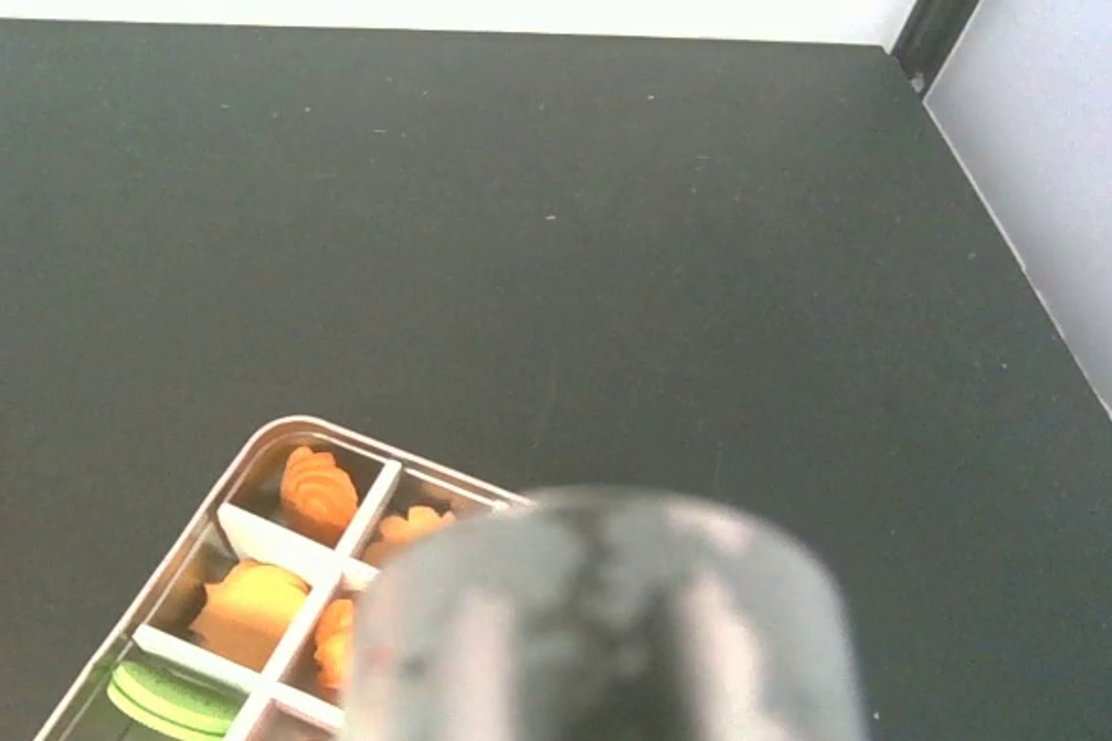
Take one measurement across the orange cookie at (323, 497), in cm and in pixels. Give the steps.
Physical span ≈ 2.8 cm
Edges: (284, 477), (353, 512)
Span in the image = √((353 - 284)² + (512 - 477)²) = 77 px
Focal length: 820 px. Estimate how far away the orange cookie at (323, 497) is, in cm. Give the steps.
Depth = focal length · physical span / span in the image = 820 · 2.8 / 77 = 29.8 cm
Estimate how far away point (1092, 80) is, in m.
0.49
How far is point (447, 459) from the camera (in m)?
0.36
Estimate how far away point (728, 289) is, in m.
0.44
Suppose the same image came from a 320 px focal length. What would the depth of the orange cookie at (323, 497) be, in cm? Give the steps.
Depth = focal length · physical span / span in the image = 320 · 2.8 / 77 = 11.6 cm
